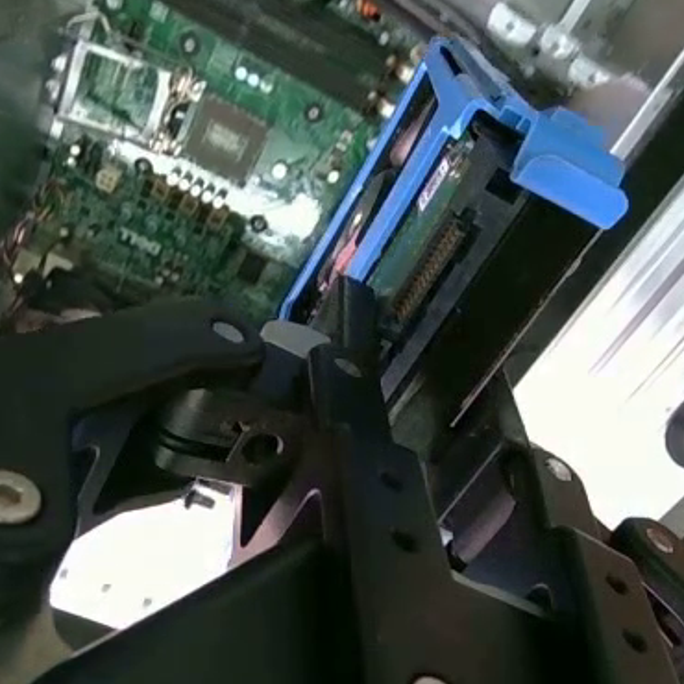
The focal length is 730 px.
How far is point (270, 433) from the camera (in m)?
0.11
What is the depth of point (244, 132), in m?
0.42
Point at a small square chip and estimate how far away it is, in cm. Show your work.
Pixel: (226, 139)
Edge pixels: (192, 124), (257, 156)
Apparent size = √((257 − 192)² + (156 − 124)²) = 72 px
True size ≈ 4.0 cm
Distance = focal length × true size ÷ apparent size = 730 × 4.0 ÷ 72 = 40.6 cm
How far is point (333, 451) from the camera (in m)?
0.09
